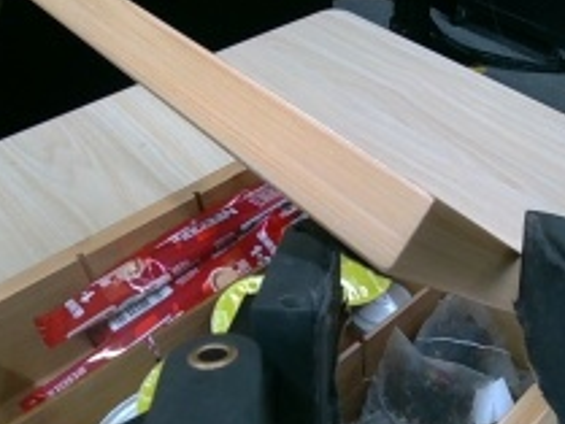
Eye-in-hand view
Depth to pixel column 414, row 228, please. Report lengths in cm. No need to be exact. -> 7
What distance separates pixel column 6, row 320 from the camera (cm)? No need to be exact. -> 31
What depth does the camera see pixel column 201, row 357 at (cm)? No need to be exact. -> 7
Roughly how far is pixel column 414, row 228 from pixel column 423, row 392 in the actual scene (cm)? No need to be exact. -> 20
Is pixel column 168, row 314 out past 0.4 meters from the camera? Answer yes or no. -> no
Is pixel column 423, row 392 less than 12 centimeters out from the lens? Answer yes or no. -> no
